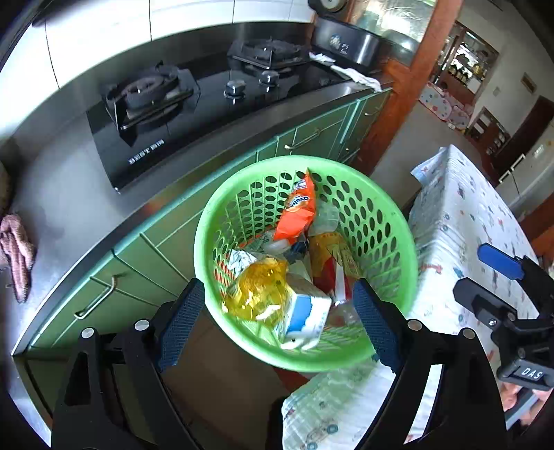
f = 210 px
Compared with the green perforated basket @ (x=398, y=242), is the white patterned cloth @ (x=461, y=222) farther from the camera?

yes

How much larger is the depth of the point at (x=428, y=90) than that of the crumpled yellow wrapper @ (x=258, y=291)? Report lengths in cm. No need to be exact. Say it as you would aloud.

two hundred twenty-two centimetres

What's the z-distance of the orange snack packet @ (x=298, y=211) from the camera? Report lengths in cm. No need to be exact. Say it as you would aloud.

twenty-six centimetres

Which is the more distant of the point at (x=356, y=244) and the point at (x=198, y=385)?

the point at (x=198, y=385)

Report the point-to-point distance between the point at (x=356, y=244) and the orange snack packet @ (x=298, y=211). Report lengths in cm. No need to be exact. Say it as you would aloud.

fifteen centimetres

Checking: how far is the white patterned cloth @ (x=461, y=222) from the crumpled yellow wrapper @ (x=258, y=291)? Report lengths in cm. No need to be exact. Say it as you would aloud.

forty centimetres

